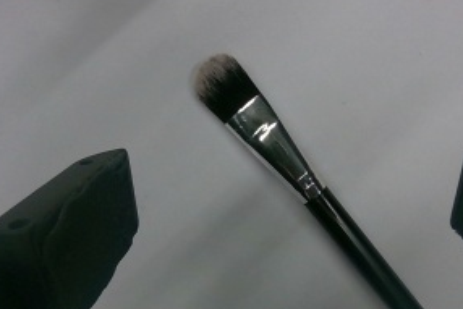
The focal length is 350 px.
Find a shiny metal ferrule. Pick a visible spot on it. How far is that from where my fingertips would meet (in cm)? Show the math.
Where the fingertips would meet: pixel (301, 184), depth ≈ 11.2 cm
Shiny metal ferrule: pixel (254, 123), depth ≈ 14.4 cm
Ahead = object depth - fingertip depth = 14.4 - 11.2 = 3.2 cm
Right of the fingertips ≈ -1.6 cm
Down from the fingertips ≈ -2.4 cm
Total distance = sqrt(ahead^2 + right^2 + down^2) = sqrt(3.2^2 + (-1.6)^2 + (-2.4)^2) = 4.3 cm
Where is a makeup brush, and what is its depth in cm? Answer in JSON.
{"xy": [229, 93], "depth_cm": 14.2}
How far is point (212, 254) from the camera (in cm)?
14.7
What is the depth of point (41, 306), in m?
0.063
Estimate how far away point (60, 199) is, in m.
0.068
